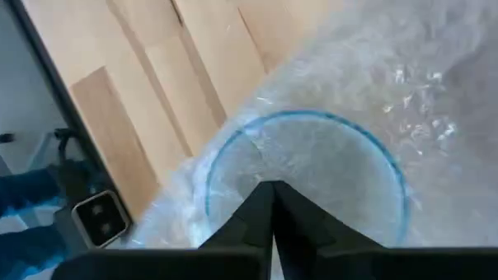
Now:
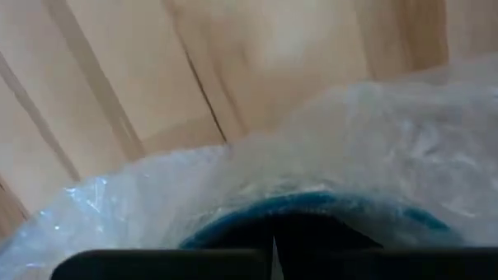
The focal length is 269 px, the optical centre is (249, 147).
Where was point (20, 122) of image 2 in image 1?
[180, 131]
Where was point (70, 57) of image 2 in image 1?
[210, 91]
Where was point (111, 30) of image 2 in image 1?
[234, 74]
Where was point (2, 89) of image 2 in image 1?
[174, 112]
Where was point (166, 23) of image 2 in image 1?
[265, 67]
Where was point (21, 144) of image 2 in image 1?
[178, 144]
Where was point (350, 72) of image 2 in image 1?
[393, 87]
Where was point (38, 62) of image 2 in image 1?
[193, 95]
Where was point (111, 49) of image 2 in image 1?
[233, 85]
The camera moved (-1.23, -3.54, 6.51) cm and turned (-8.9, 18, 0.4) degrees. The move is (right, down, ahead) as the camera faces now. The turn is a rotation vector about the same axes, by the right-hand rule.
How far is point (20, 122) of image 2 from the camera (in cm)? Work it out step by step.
Same point in image 1: (180, 131)
Lens distortion: small
With the camera's turn undone = (180, 131) rotated by (8.9, -18, -0.4) degrees = (75, 83)
Disparity in x = 75 - 20 = 55 px
Pixels from centre = 75 - 249 = -174 px
Depth = (focal length * move right - pixels from centre * move ahead) / disparity = (269 * (-1.23) - (-174) * 6.51) / 55 = (-330.87 - (-1132.74)) / 55 = 801.87 / 55 = 14.6 cm
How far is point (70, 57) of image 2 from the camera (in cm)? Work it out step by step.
Same point in image 1: (210, 91)
Lens distortion: small
With the camera's turn undone = (210, 91) rotated by (8.9, -18, -0.4) degrees = (111, 37)
Disparity in x = 111 - 70 = 41 px
Pixels from centre = 111 - 249 = -138 px
Depth = (focal length * move right - pixels from centre * move ahead) / disparity = (269 * (-1.23) - (-138) * 6.51) / 41 = (-330.87 - (-898.38)) / 41 = 567.51 / 41 = 13.8 cm
